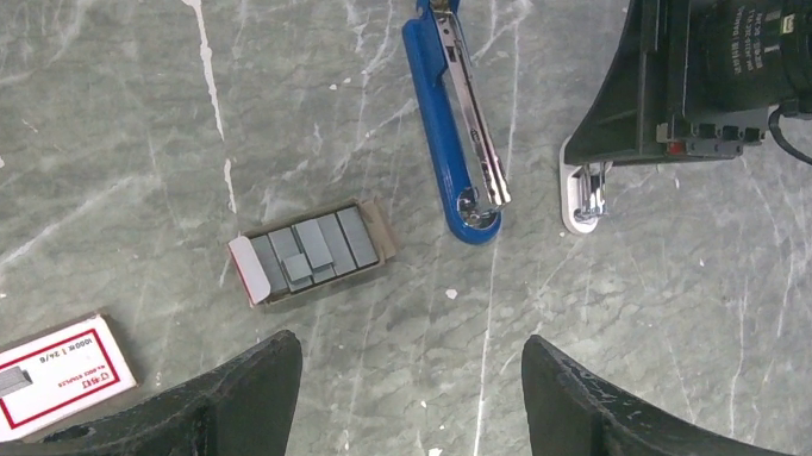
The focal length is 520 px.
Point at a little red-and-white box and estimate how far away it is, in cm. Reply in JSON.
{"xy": [69, 369], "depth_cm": 22.3}
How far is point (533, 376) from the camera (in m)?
0.133
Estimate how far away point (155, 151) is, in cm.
26.8
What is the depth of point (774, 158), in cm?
47.3
